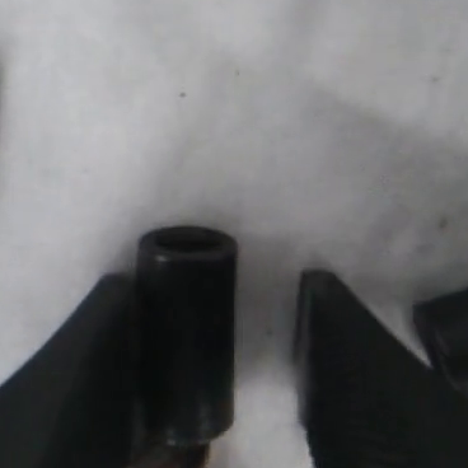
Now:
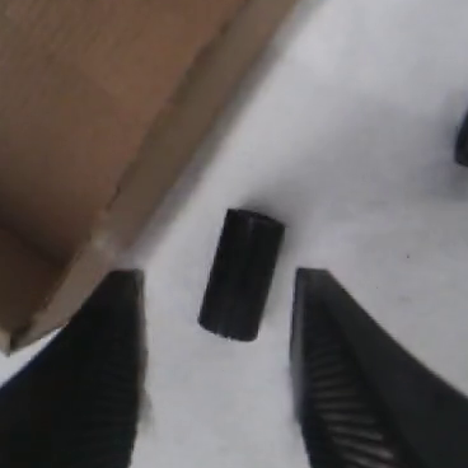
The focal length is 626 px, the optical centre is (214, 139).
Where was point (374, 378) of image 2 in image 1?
on the gripper
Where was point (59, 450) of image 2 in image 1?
on the gripper
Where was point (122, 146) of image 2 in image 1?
out of view
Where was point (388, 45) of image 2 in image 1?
out of view
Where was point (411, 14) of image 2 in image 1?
out of view
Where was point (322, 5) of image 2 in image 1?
out of view
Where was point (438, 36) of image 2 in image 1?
out of view
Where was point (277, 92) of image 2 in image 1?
out of view
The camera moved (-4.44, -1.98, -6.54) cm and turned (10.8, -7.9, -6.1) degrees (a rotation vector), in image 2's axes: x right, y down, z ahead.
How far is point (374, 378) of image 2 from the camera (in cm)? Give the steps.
In image 1: it moves with the camera, so can't triangulate
Depth ≈ 7.9 cm
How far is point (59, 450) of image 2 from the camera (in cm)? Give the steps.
In image 1: it moves with the camera, so can't triangulate
Depth ≈ 6.4 cm
